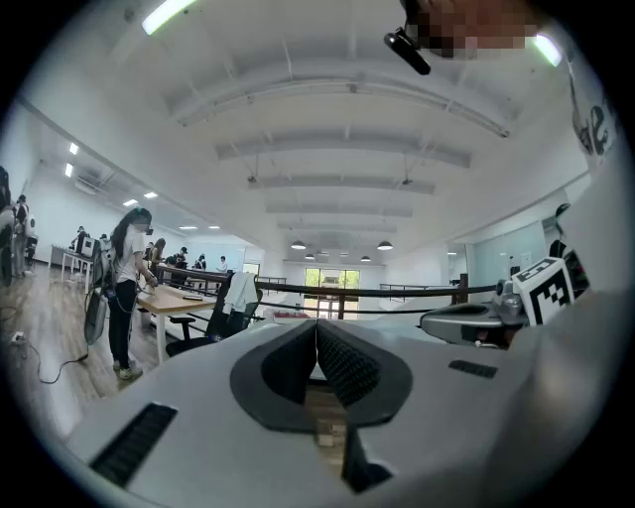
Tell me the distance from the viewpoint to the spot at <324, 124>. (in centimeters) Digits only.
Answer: 225.9
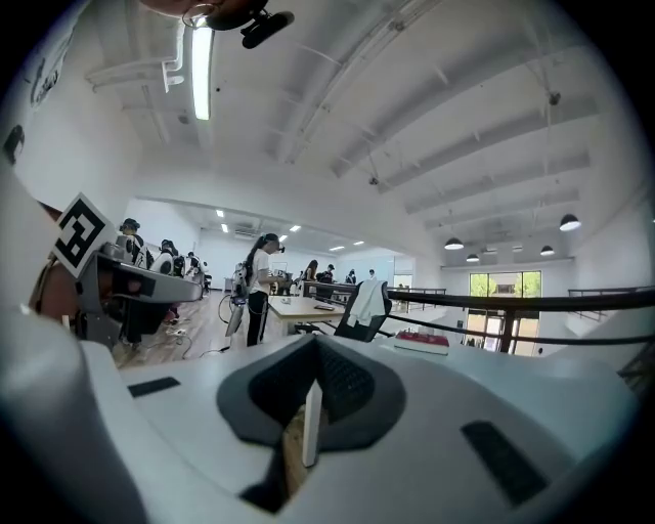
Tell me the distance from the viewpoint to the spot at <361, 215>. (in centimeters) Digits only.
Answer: 394.7
